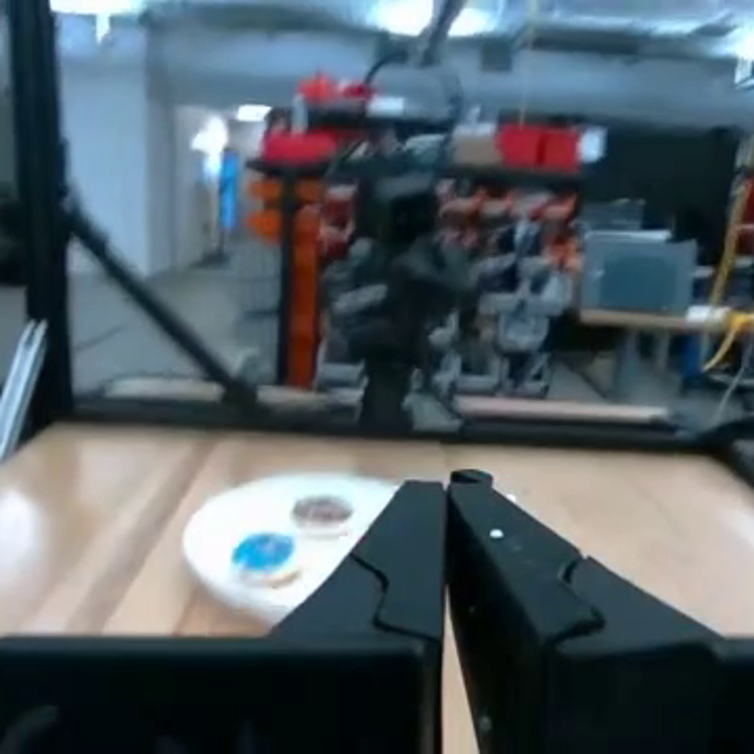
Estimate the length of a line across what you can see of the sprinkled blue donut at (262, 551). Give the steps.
Real size ~ 3.9 cm
Edge pixels: (233, 553), (292, 553)
Size in pixels = 292 - 233 = 59 px
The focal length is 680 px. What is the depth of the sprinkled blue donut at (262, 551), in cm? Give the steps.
Distance = focal length * real size / size in pixels = 680 * 3.9 / 59 = 44.9 cm
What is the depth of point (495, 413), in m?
0.777
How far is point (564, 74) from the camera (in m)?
4.368
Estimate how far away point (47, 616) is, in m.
0.398
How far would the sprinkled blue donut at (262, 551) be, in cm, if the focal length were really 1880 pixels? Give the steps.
Distance = focal length * real size / size in pixels = 1880 * 3.9 / 59 = 124.3 cm
